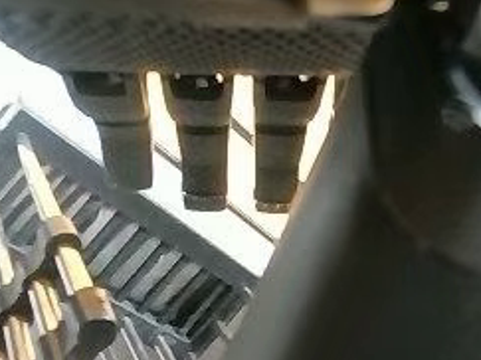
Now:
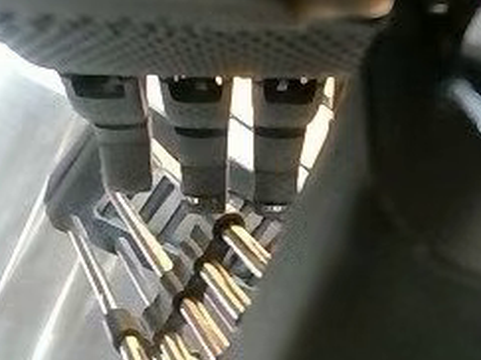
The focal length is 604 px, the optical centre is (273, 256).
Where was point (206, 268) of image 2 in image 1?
[34, 284]
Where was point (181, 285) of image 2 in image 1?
[9, 301]
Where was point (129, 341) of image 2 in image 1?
out of view
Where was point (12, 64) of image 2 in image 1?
out of view
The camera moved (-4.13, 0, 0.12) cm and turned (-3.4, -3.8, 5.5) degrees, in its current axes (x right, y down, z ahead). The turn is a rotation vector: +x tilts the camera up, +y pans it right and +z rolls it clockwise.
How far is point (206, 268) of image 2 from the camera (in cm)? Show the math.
Same point in image 1: (34, 284)
Lens distortion: small
Corrected for the turn = (34, 284) rotated by (3.4, 3.8, -5.5) degrees = (82, 268)
Parallax in x = 82 - 206 = -124 px
Pixels from centre = 82 - 273 = -191 px
Depth = (focal length * move right - pixels from centre * move ahead) / parallax = (604 * (-4.13) - (-191) * 0.12) / (-124) = (-2494.52 - (-22.92)) / (-124) = -2471.6 / (-124) = 19.9 cm
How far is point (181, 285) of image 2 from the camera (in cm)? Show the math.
Same point in image 1: (9, 301)
Lens distortion: small
Corrected for the turn = (9, 301) rotated by (3.4, 3.8, -5.5) degrees = (60, 287)
Parallax in x = 60 - 181 = -121 px
Pixels from centre = 60 - 273 = -213 px
Depth = (focal length * move right - pixels from centre * move ahead) / parallax = (604 * (-4.13) - (-213) * 0.12) / (-121) = (-2494.52 - (-25.56)) / (-121) = -2468.96 / (-121) = 20.4 cm
